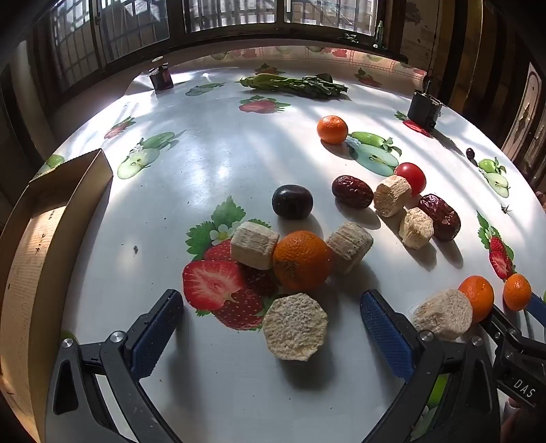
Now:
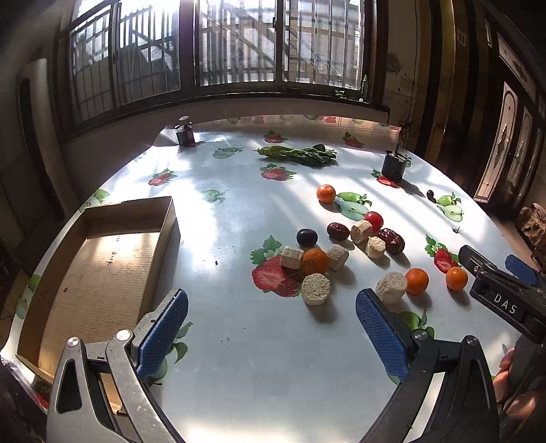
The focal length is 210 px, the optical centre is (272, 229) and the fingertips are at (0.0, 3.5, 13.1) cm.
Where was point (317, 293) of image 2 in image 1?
[295, 343]
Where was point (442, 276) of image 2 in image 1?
[499, 285]
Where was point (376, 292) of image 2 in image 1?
[415, 323]
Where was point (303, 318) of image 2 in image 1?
[267, 381]
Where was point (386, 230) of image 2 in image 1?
[434, 198]
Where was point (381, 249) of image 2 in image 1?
[427, 234]
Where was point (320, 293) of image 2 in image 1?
[303, 344]
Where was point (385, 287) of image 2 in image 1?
[436, 324]
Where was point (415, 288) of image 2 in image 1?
[476, 319]
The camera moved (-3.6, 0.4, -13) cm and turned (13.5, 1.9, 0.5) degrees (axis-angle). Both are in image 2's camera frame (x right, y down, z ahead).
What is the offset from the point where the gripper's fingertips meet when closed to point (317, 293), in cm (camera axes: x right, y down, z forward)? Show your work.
In image 1: (295, 343)
Lens distortion: large, but it mostly cancels out here
Without the rotation = (295, 343) rotated by (-13.5, -1.9, -0.5) degrees = (293, 417)
Disparity in y = 417 − 293 = 124 px
Pixels from centre = 417 − 229 = 188 px
Depth = (focal length × move down − pixels from centre × move ahead) / disparity = (210 × 0.4 − 188 × (-13)) / 124 = (84 − (-2444)) / 124 = 2528 / 124 = 20.4 cm
Right of the camera ≈ 4.6 cm
Down from the camera ≈ 6.4 cm
From the fingertips = (right, down, depth) − fingertips = (4.6, 6.4, 20.4) − (0.0, 3.5, 13.1) = (4.6, 2.9, 7.3) cm
Would closing now pinch that exact spot? no
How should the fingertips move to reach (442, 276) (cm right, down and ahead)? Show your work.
In image 1: (499, 285)
Lens distortion: too large to triangulate
Depth ≈ 22.5 cm
Right of the camera ≈ 24.8 cm
Down from the camera ≈ 6.8 cm
From the fingertips = (right, down, depth) − fingertips = (24.8, 6.8, 22.5) − (0.0, 3.5, 13.1) = (24.8, 3.3, 9.4) cm
Would closing now pinch that exact spot? no
